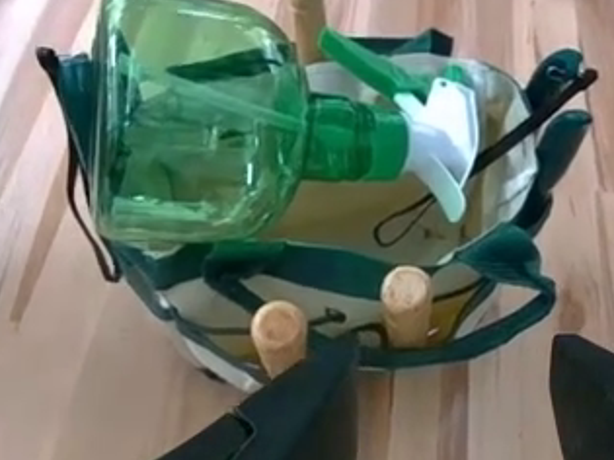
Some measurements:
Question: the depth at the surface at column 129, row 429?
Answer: approximately 36.0 centimetres

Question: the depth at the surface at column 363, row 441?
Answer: approximately 34.8 centimetres

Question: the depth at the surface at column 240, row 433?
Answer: approximately 7.1 centimetres

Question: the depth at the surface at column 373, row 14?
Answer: approximately 53.6 centimetres

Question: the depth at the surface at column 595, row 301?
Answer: approximately 38.6 centimetres

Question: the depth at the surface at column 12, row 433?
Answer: approximately 36.2 centimetres

